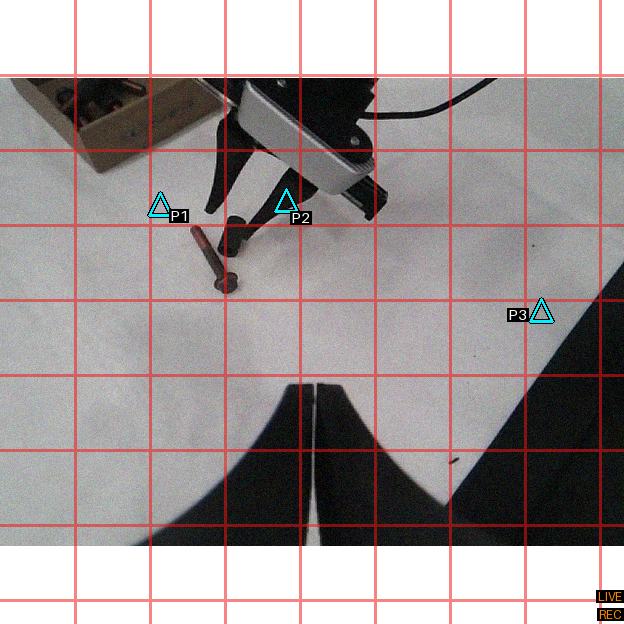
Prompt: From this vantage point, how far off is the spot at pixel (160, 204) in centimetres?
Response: Somewhere near 44.1 centimeters.

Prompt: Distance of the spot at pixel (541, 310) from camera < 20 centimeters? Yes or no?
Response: No.

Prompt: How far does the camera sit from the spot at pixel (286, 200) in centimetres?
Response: I'd say 31.4 centimeters.

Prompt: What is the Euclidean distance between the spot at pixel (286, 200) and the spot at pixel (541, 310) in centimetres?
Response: They're about 24.5 centimeters apart.

